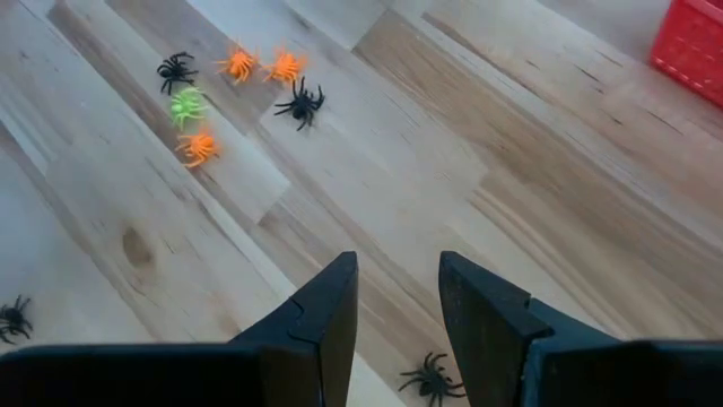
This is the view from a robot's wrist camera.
<question>Is the orange spider @ (x=199, y=146) or the black spider @ (x=435, y=386) located farther from the gripper's fingertips? Return JSON.</question>
<answer>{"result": "orange spider"}</answer>
<question>In this photo, which way must the black spider @ (x=435, y=386) travel vertically to reach the light green spider @ (x=186, y=106): up or down? Return JSON.</question>
<answer>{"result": "up"}</answer>
<question>Which side of the image would the light green spider @ (x=186, y=106) move toward on its way to the black spider @ (x=435, y=386), the left or the right? Return JSON.</question>
<answer>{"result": "right"}</answer>
